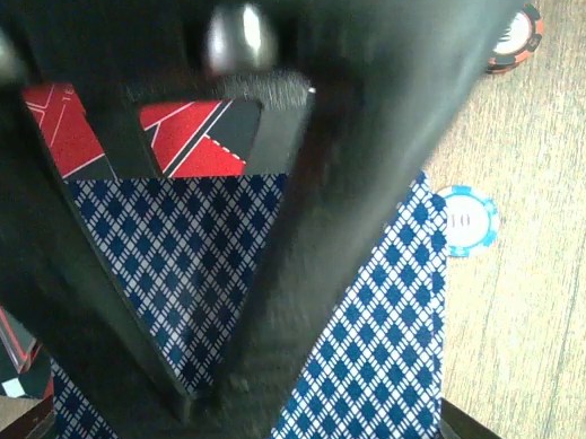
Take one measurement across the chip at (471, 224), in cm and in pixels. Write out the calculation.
Physical size ≈ 3.8 cm
Edge pixels: (465, 187), (477, 253)
Size in the image = √((477 − 465)² + (253 − 187)²) = 67 px
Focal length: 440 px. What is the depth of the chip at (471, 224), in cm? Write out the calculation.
Distance = focal length × physical size / size in the image = 440 × 3.8 / 67 = 25.0 cm
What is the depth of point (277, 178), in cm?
7.1
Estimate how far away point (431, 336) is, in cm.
6.9
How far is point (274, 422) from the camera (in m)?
0.063
